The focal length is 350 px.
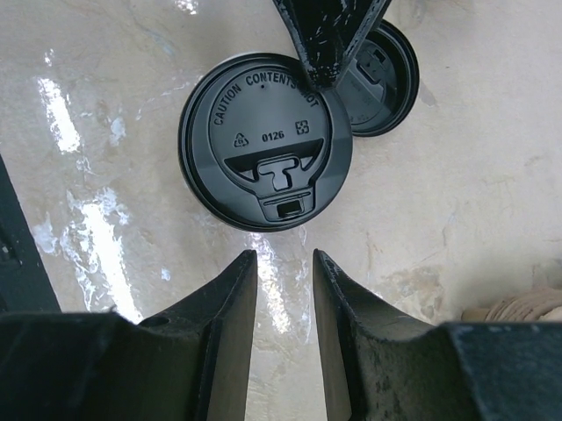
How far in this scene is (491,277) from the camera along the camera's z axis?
338 mm

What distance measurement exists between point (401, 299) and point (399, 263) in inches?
1.29

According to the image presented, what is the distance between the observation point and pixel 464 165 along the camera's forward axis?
325mm

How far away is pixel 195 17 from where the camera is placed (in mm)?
253

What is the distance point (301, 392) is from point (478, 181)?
0.25 meters

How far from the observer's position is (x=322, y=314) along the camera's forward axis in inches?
4.22

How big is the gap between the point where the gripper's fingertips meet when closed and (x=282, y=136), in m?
0.06

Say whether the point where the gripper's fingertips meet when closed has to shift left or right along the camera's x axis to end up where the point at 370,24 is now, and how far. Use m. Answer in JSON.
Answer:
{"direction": "right", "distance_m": 0.032}

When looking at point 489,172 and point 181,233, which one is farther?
point 489,172

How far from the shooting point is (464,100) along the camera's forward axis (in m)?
0.32

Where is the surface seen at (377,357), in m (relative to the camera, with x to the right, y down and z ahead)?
(0.012, 0.019, 0.045)

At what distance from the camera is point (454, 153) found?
1.053 feet

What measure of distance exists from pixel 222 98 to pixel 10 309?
0.665 feet

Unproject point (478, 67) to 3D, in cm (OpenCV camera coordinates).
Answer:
(18.2, -14.1, 32.6)

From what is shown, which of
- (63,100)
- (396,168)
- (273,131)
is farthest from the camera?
(396,168)

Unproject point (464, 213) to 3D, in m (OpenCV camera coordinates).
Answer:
(0.167, -0.002, 0.326)

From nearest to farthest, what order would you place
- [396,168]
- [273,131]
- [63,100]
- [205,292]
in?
[205,292]
[273,131]
[63,100]
[396,168]

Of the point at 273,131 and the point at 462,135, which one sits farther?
the point at 462,135

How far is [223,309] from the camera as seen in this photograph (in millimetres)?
84

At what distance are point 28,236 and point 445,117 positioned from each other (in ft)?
1.14

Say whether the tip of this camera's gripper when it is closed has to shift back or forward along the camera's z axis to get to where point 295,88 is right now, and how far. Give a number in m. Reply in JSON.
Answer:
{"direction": "forward", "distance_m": 0.021}

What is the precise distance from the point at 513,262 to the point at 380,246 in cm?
15.4

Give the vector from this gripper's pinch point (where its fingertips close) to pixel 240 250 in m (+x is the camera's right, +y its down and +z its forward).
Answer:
(-0.036, 0.009, 0.118)

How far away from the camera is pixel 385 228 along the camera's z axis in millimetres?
303

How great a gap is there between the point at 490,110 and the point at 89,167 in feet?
1.16

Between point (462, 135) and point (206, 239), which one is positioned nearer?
point (206, 239)

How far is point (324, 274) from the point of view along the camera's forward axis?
0.11 metres
